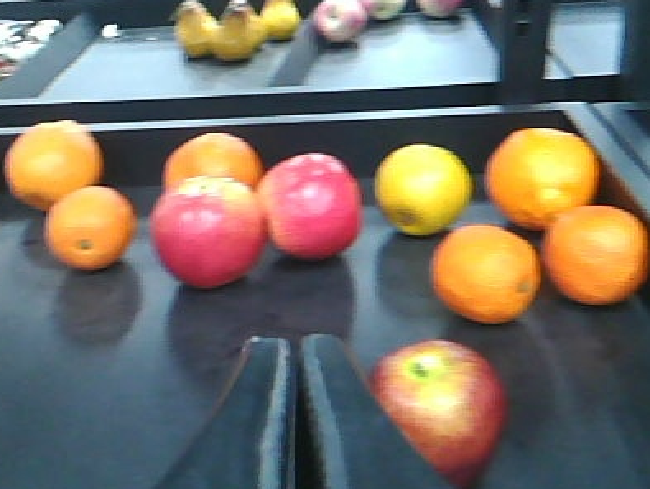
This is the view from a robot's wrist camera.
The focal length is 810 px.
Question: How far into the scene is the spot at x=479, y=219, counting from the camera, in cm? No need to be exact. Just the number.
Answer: 78

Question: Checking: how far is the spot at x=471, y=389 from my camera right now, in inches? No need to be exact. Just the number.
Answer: 17

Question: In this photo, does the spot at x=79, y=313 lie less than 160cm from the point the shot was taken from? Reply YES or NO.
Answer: YES.

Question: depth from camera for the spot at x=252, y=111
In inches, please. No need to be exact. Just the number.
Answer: 38

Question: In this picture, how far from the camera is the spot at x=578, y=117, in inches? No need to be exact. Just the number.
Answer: 32

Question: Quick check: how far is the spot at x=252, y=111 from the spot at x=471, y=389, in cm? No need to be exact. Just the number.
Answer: 60

